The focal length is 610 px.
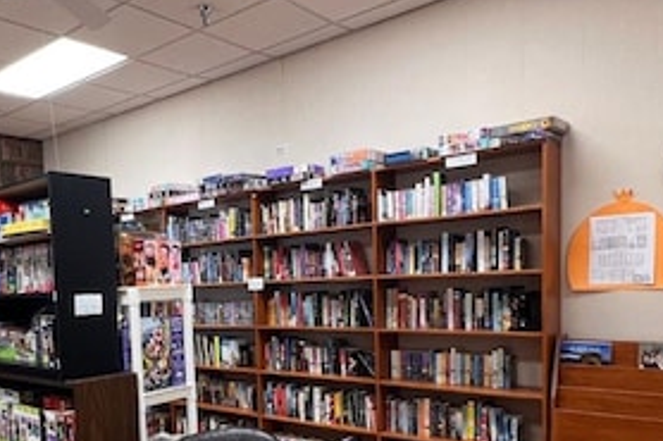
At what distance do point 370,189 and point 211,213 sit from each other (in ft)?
4.90

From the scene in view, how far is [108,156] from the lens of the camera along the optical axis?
620 cm

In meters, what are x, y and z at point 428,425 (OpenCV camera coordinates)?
(0.58, 1.33, 4.03)

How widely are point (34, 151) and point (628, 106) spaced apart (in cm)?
563

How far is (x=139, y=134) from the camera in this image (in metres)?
5.95

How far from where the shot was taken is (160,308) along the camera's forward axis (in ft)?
9.18

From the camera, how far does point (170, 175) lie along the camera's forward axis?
18.8ft

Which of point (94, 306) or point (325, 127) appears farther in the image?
point (325, 127)

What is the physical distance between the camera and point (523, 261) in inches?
158

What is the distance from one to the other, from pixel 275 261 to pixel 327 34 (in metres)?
1.65

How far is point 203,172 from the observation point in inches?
217

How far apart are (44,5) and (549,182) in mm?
3075

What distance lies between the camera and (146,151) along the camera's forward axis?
5899 millimetres

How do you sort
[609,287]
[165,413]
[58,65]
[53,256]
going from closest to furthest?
[53,256], [165,413], [609,287], [58,65]

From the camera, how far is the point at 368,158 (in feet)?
14.2

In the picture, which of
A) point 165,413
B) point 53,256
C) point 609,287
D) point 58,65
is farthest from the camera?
point 58,65

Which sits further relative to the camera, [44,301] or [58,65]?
[58,65]

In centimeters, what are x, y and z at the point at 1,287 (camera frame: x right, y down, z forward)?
(-158, 30, 261)

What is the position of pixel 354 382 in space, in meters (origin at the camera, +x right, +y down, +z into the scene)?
(0.13, 1.15, 4.34)

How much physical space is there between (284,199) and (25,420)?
9.13ft

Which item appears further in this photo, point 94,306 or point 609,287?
point 609,287

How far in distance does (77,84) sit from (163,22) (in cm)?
140

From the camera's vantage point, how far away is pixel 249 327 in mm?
4799
